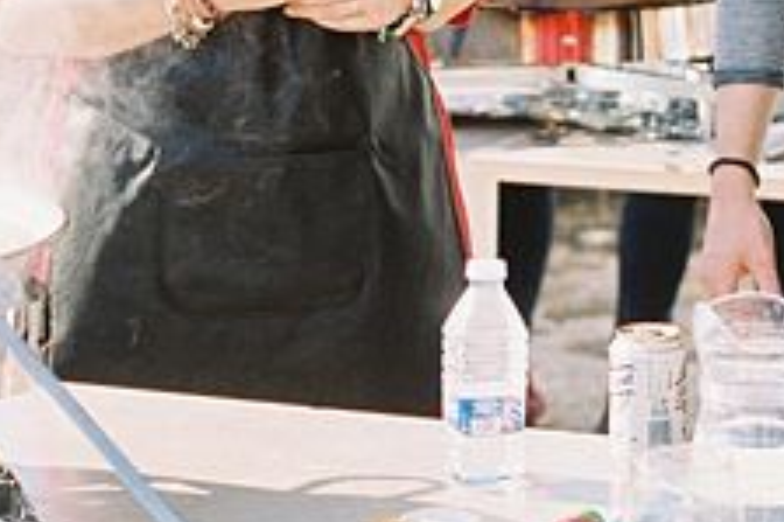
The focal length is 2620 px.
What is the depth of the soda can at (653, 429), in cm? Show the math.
Edge pixels: (625, 326), (625, 521)
Actual size ≈ 18.8 cm
Size in pixels = 521 - 326 = 195 px
Depth = focal length * actual size / size in pixels = 2620 * 18.8 / 195 = 252.6 cm
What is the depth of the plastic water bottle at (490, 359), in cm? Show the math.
Edge pixels: (484, 257), (484, 488)
Actual size ≈ 22.6 cm
Size in pixels = 488 - 257 = 231 px
Depth = focal length * actual size / size in pixels = 2620 * 22.6 / 231 = 256.3 cm
